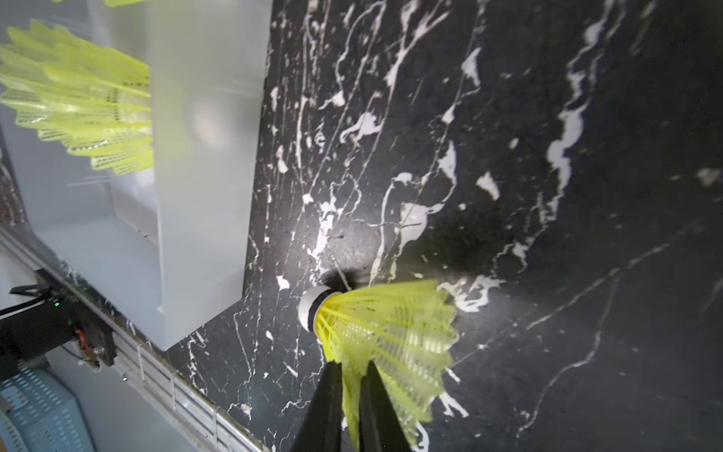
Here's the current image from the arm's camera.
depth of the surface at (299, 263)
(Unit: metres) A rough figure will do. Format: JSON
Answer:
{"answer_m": 0.16}
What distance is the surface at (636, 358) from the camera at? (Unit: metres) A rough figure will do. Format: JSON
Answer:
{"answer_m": 0.10}
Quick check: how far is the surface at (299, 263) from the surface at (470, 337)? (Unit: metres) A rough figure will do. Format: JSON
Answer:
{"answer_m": 0.10}
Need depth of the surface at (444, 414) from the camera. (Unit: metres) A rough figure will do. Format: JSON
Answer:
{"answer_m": 0.15}
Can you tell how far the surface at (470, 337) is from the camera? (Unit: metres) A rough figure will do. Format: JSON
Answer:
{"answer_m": 0.13}
